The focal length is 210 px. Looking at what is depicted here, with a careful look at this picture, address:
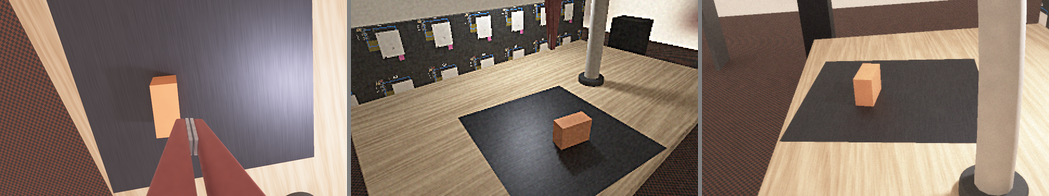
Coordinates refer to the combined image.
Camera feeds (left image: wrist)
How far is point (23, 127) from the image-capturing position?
138.3 cm

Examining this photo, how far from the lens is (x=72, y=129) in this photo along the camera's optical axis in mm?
1392

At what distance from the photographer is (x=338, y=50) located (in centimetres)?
33.7

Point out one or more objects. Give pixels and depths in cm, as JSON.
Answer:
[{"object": "block", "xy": [164, 104], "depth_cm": 29.7}]

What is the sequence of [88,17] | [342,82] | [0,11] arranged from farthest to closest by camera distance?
1. [0,11]
2. [342,82]
3. [88,17]

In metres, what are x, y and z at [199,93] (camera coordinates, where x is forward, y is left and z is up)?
(0.355, -0.044, 0.006)

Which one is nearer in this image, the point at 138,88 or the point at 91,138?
the point at 138,88

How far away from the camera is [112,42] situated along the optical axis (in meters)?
0.329

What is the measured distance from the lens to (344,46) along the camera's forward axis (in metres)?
0.336

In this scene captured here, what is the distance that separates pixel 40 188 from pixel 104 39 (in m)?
1.638

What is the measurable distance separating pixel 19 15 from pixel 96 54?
0.121 meters

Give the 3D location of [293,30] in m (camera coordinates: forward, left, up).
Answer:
(0.328, -0.184, 0.103)

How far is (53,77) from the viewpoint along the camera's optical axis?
34.4 centimetres

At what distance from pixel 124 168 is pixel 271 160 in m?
0.273

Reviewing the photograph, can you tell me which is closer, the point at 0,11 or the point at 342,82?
the point at 342,82

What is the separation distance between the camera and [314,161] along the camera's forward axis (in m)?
0.396

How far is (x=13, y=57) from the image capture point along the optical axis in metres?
1.254

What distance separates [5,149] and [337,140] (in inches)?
70.30
